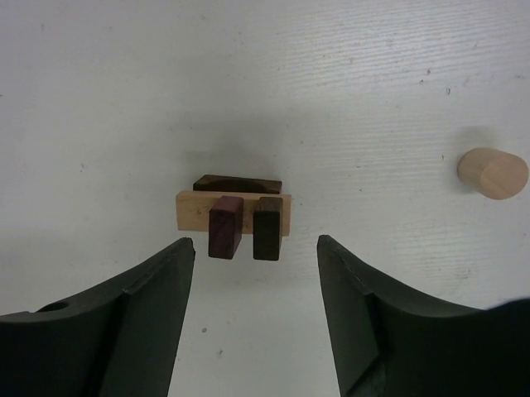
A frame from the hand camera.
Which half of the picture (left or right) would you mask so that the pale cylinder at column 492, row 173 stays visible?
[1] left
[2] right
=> [1] left
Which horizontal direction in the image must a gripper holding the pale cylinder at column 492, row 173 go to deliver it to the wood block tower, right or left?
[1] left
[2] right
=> [1] left
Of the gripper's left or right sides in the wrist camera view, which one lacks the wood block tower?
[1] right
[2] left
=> [1] right
